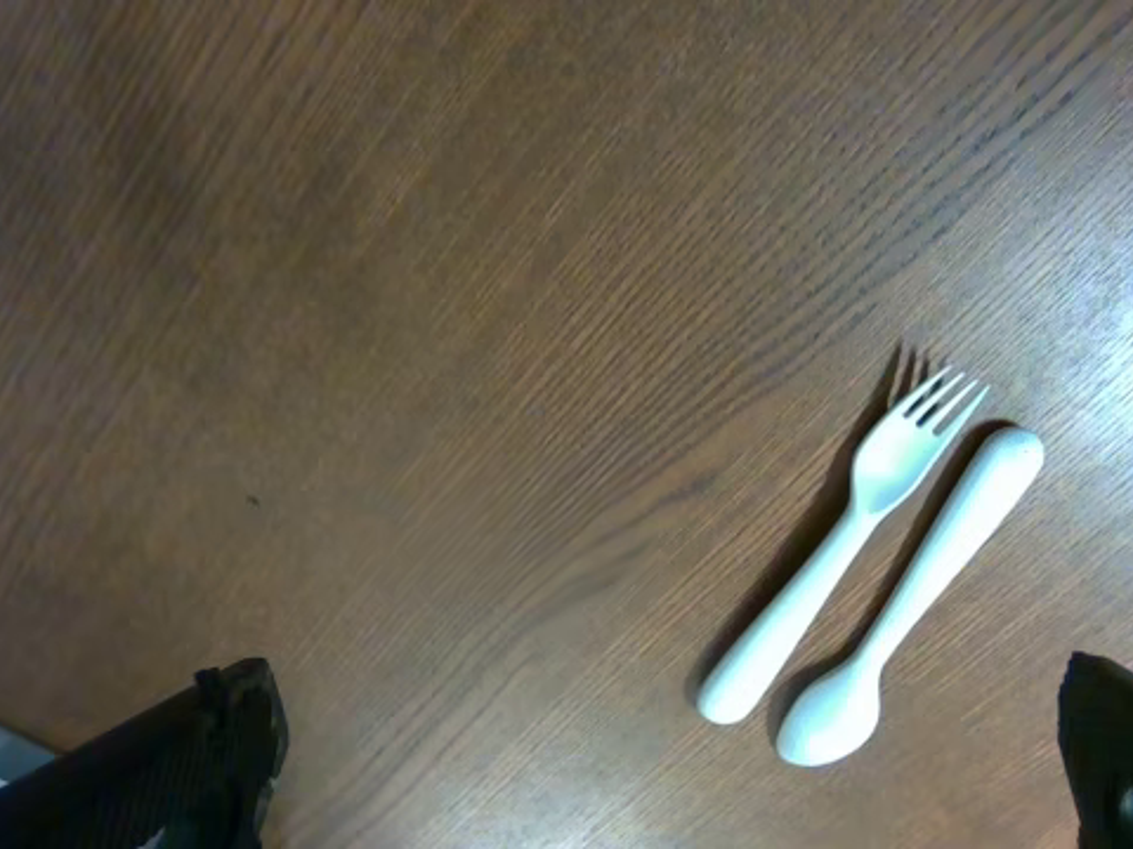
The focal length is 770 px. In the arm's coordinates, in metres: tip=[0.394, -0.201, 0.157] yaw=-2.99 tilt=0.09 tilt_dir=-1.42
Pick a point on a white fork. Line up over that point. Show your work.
White fork: at (902, 446)
Going straight down, the gripper lands at: (654, 363)
Error right in the picture ≈ 0.083 m
Error up in the picture ≈ -0.027 m
Picture right, in the arm's axes = (cos(yaw), sin(yaw)) = (cos(-2.99), sin(-2.99)) = (-0.989, -0.151)
Picture up, in the arm's axes = (-sin(yaw), cos(yaw)) = (0.151, -0.989)
Move = error right · picture right + error up · picture up = 0.083 · (-0.989, -0.151) + (-0.027) · (0.151, -0.989) = (-0.086, 0.014) m
Target = tip + move = (0.394, -0.201) + (-0.086, 0.014) = (0.308, -0.187) m
Length of the move = √((-0.086)² + 0.014²) = 0.087 m
Lined up before the move (within 0.02 m)? 0.087 ≥ 0.02, so no
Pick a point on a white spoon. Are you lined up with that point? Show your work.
White spoon: at (834, 711)
Going straight down, the gripper lands at: (654, 363)
Error right in the picture ≈ 0.070 m
Error up in the picture ≈ -0.135 m
Picture right, in the arm's axes = (cos(yaw), sin(yaw)) = (cos(-2.99), sin(-2.99)) = (-0.989, -0.151)
Picture up, in the arm's axes = (-sin(yaw), cos(yaw)) = (0.151, -0.989)
Move = error right · picture right + error up · picture up = 0.070 · (-0.989, -0.151) + (-0.135) · (0.151, -0.989) = (-0.090, 0.123) m
Target = tip + move = (0.394, -0.201) + (-0.090, 0.123) = (0.304, -0.078) m
Length of the move = √((-0.090)² + 0.123²) = 0.152 m
Lined up (within 0.02 m)? 0.152 ≥ 0.02, so no
